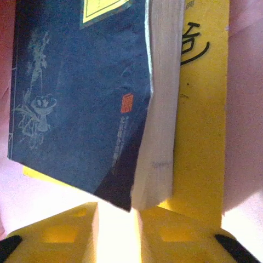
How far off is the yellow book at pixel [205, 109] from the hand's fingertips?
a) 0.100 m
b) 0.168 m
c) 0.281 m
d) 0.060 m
d)
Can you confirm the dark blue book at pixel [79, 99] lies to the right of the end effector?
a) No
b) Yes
a)
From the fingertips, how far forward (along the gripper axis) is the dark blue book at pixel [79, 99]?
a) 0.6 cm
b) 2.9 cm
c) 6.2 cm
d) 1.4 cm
b)
